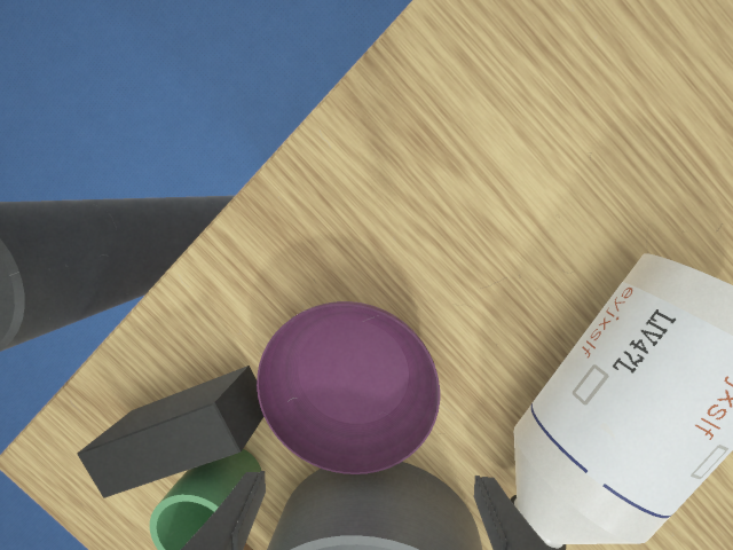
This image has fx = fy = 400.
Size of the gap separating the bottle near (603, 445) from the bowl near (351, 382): 3.8 cm
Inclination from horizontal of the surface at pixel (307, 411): 36 deg
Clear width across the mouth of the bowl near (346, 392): 9.1 cm
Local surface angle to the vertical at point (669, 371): 55 deg
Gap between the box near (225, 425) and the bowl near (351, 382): 1.1 cm
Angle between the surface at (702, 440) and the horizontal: 5 deg
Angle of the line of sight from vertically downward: 14 deg
